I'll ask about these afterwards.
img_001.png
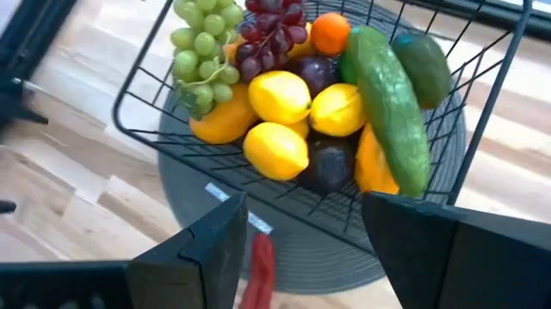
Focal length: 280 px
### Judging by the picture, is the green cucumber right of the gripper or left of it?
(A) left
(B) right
B

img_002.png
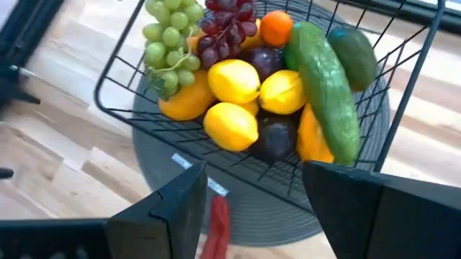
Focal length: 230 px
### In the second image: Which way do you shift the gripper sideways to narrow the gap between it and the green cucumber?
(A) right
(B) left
A

